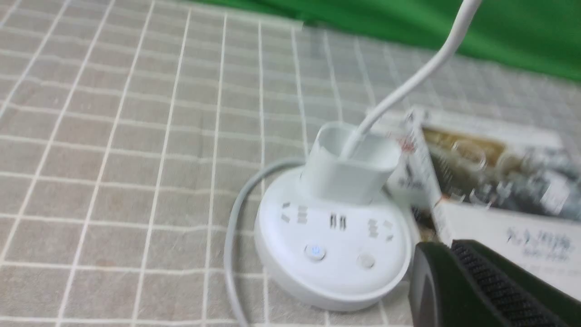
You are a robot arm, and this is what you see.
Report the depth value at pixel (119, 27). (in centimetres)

49.2

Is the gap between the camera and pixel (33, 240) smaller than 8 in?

no

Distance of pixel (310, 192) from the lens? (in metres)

0.354

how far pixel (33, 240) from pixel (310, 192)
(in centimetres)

21.5

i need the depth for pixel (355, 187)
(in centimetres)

34.1

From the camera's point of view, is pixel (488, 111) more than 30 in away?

no

